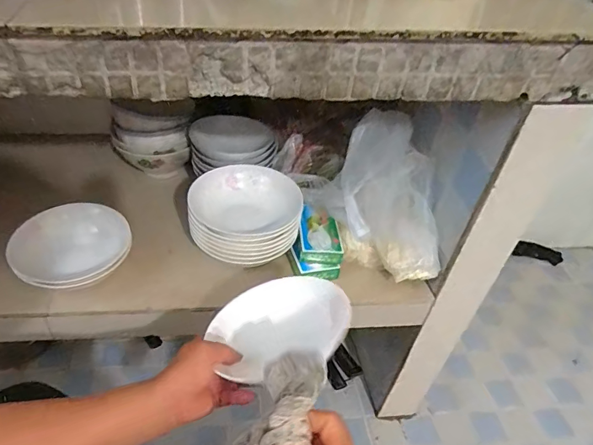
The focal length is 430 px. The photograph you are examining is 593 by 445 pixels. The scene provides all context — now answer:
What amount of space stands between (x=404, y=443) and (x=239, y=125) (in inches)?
28.24

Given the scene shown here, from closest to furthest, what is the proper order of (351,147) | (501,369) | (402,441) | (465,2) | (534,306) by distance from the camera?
(465,2) → (351,147) → (402,441) → (501,369) → (534,306)

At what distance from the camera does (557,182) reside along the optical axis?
1.23m

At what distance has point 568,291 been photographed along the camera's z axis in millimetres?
1241

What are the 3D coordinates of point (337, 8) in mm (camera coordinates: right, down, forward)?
(63, -358, 763)

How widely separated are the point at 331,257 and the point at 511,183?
0.25 metres

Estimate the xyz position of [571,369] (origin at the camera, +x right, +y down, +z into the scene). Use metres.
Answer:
(0.632, 0.347, 1.059)

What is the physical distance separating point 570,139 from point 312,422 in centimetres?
43.8

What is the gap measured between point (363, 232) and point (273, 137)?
0.29 meters

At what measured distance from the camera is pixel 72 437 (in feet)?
1.12

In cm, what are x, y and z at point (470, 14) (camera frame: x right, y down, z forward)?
(21.8, -26.5, 60.4)

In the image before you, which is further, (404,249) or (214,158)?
(214,158)

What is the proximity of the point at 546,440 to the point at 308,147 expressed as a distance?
78.1cm

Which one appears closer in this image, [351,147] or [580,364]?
[351,147]

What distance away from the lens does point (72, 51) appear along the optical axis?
38.3 centimetres

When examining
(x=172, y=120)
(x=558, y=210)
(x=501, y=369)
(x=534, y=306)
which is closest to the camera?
(x=172, y=120)

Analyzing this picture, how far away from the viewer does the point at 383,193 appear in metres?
0.64

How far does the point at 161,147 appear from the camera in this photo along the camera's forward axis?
762mm

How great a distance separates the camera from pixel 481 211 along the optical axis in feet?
1.91

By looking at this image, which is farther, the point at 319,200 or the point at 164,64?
the point at 319,200

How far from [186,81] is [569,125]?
0.42m

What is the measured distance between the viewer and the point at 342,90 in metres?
0.46

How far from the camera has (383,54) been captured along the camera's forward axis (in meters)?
0.44
